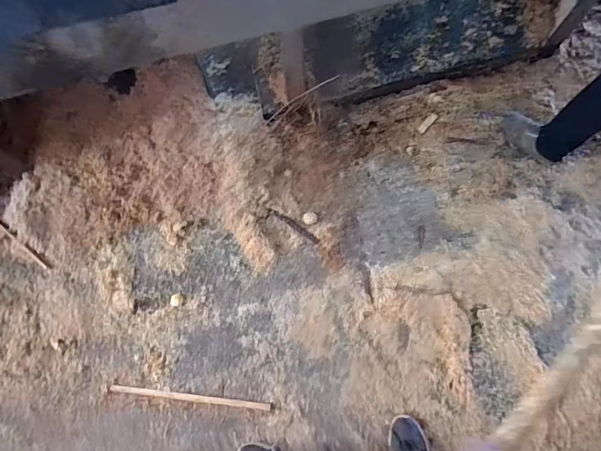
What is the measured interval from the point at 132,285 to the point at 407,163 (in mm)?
1007

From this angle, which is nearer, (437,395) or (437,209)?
(437,395)

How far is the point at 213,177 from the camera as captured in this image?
135.6 cm

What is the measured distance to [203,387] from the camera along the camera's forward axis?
122.5cm

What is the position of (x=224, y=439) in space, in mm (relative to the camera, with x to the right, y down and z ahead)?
(-223, 627, 1187)

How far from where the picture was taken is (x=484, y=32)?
1.36m

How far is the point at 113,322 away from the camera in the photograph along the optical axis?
127.6cm

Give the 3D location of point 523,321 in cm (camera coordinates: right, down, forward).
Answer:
(68.8, 29.5, 126.6)

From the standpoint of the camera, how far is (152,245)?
52.51 inches

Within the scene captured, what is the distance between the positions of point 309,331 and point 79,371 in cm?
71.9

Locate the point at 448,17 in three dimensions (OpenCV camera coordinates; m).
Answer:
(0.477, -0.668, 1.316)

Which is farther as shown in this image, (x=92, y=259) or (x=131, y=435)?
(x=92, y=259)

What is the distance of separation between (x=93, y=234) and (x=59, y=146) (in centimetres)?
29.3

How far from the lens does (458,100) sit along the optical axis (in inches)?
57.05

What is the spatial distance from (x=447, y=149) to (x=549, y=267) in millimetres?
498

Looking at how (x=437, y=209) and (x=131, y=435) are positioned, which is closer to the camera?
(x=131, y=435)

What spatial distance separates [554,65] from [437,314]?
39.55 inches

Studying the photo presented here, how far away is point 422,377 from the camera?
1.24 meters

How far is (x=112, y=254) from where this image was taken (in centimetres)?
132.7

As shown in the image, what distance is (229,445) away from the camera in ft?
3.89

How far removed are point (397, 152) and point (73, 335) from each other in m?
1.23
